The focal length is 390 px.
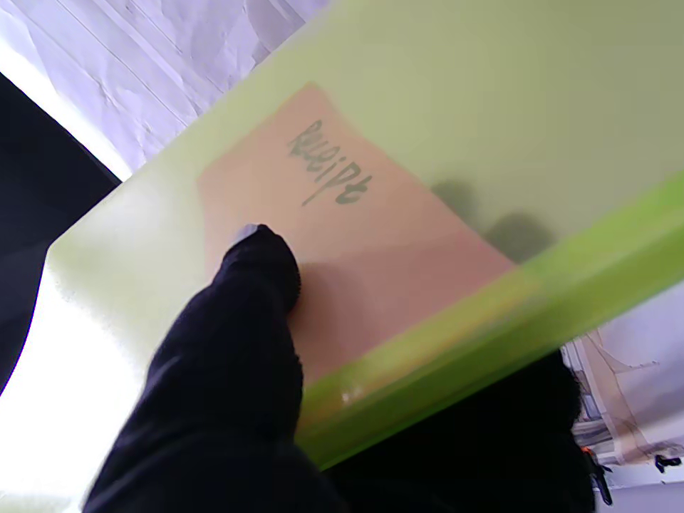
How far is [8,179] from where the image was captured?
2.228 meters

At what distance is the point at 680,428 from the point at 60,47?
1.302m

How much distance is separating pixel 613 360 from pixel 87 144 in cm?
108.9

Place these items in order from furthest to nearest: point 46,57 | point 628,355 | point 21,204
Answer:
point 21,204 → point 46,57 → point 628,355

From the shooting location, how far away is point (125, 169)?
814 mm

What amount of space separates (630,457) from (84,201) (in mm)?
2857

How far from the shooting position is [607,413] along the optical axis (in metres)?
0.711

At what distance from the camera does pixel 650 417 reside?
0.694 meters

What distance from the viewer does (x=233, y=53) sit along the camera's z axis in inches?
24.28

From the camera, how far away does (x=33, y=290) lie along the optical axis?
1.978 metres

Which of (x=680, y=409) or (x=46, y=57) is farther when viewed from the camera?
(x=46, y=57)

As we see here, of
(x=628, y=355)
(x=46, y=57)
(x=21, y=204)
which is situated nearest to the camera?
(x=628, y=355)

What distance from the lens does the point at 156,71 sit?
67.4cm

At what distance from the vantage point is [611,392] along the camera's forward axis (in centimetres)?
68.4

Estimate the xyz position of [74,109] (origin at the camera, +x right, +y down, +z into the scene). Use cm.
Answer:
(-54.0, -29.6, 78.0)

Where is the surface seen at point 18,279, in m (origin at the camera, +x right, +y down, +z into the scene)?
(-1.681, 0.120, 1.964)

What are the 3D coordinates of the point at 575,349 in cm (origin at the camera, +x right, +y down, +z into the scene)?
(40.6, 16.2, 67.9)

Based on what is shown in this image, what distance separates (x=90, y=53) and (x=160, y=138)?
0.182 m

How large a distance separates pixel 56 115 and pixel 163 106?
293 mm

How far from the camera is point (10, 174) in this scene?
7.377 feet

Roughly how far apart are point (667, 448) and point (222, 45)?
3.351ft

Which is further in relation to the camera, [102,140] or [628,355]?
[102,140]

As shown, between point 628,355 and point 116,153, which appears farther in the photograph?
point 116,153
